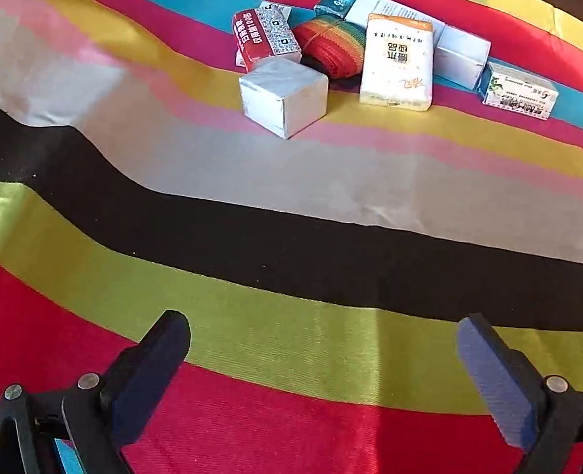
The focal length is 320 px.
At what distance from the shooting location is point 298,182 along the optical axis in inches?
7.36

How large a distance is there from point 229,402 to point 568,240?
8.44 inches

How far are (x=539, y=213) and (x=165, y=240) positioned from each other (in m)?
0.230

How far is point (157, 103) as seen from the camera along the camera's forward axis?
203mm

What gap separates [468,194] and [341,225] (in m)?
0.085

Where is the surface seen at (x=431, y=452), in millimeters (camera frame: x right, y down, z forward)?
(54, 90, 100)

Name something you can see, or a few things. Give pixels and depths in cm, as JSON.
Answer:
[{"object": "red box", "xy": [264, 37], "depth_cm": 21.4}, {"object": "rainbow tape roll", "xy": [330, 46], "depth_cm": 22.3}, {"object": "silver cube", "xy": [285, 97], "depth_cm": 18.3}, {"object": "striped cloth", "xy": [276, 256], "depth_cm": 16.0}, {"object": "white-green medicine box", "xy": [519, 92], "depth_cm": 20.2}, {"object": "white-orange tissue pack", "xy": [397, 61], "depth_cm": 19.8}]

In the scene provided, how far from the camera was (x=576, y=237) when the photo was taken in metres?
0.149

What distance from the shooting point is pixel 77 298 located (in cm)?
14.1

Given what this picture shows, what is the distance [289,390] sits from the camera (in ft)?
0.403

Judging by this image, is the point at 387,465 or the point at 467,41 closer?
the point at 387,465

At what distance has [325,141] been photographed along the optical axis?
206mm

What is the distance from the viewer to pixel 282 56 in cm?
21.3

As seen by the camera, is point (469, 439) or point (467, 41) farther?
point (467, 41)

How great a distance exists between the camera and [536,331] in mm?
122

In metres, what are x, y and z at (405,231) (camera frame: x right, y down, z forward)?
(0.060, -0.002, 0.163)

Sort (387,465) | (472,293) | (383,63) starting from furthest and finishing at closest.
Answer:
(383,63), (472,293), (387,465)

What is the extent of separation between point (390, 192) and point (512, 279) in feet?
0.283
